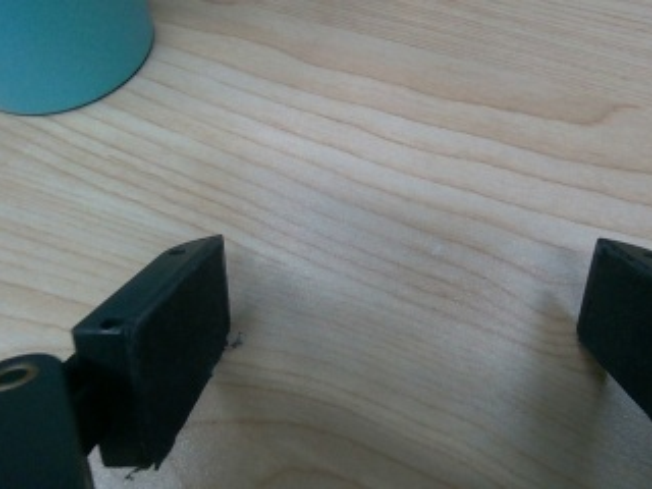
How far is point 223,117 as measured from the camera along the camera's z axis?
13.4 centimetres

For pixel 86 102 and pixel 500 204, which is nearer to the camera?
pixel 500 204

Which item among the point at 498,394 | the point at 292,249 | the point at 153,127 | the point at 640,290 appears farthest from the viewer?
the point at 153,127

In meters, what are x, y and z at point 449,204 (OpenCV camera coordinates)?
(0.033, -0.010, 0.114)

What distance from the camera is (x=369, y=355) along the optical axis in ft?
0.322

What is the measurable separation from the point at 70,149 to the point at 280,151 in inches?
2.40

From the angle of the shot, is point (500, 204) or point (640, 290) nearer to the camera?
point (640, 290)

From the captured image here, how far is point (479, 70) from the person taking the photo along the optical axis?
136 mm

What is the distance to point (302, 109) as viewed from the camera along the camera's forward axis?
0.134m

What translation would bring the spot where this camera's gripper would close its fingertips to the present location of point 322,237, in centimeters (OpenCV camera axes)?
(-1.8, -0.8, 0.1)

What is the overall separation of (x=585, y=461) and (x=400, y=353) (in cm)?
4.2

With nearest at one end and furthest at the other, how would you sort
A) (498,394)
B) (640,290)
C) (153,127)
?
(640,290), (498,394), (153,127)

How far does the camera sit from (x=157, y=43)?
0.499 ft

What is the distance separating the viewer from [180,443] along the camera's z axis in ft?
0.306

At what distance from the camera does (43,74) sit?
4.99 inches

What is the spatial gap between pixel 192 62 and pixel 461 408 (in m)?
0.130

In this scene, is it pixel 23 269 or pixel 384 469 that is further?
pixel 23 269

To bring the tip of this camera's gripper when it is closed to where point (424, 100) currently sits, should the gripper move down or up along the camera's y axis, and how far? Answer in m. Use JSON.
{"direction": "up", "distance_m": 0.050}

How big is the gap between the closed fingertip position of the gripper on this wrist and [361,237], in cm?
1.2

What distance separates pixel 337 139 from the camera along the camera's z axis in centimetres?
12.7

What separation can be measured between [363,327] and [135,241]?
0.062 metres

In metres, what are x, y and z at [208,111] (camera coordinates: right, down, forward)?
(-0.035, -0.040, 0.136)

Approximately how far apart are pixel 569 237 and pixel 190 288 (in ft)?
0.296

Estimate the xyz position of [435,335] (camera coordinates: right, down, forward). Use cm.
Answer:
(2.5, 2.1, 9.9)

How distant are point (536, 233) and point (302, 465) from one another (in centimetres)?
7.7

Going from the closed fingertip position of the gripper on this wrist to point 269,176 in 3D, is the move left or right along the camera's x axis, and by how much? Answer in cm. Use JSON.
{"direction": "left", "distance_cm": 3.3}

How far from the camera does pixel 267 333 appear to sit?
0.102 metres
